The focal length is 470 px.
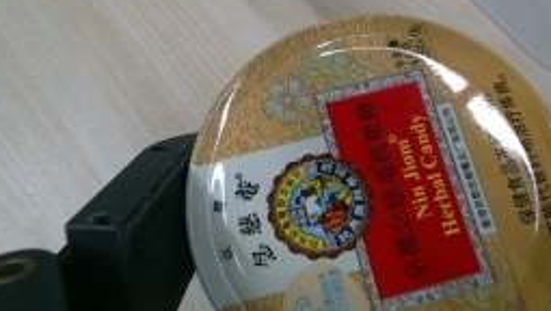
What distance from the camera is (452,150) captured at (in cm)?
7.2

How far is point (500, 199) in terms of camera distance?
69 millimetres

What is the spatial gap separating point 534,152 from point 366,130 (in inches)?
1.06

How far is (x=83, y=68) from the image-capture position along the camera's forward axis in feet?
0.526

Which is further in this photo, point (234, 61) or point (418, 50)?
point (234, 61)

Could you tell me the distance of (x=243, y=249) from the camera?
2.83 inches

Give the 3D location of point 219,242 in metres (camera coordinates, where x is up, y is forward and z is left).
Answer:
(-0.013, 0.072, 0.008)

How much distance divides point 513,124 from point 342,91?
0.028 m

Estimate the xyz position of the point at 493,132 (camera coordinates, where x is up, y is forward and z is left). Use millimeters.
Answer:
(4, 72, -35)

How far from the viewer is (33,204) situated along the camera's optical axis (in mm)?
149

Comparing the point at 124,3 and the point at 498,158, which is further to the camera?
the point at 124,3

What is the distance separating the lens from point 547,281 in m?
0.067

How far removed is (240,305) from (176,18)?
11.8 cm

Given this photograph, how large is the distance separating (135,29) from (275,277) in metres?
0.120

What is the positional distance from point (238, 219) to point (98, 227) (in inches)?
0.77

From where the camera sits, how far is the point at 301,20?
0.518 ft

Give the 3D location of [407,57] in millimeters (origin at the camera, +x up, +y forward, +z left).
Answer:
(16, 76, -22)

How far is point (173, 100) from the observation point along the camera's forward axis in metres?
0.154

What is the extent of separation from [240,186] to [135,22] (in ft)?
0.363

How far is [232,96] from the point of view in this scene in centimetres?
7.8

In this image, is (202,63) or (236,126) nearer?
(236,126)
